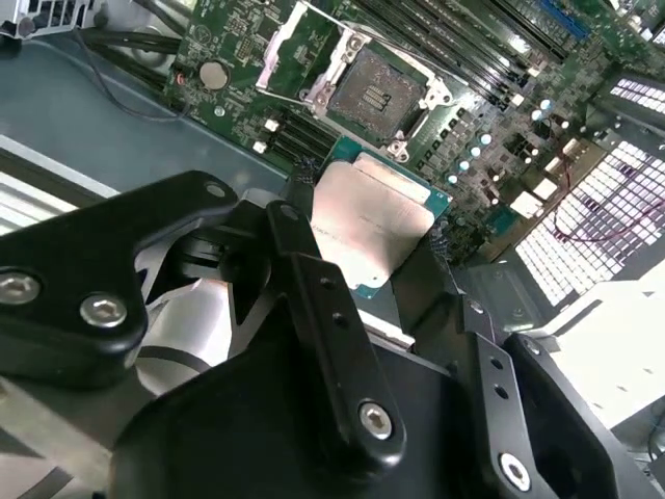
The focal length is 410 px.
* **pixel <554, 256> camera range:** 30.3 centimeters.
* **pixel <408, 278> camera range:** 14.6 centimeters.
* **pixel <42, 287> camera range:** 6.1 centimeters.
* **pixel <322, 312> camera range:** 7.8 centimeters.
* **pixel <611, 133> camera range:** 30.5 centimeters.
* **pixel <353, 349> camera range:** 7.3 centimeters.
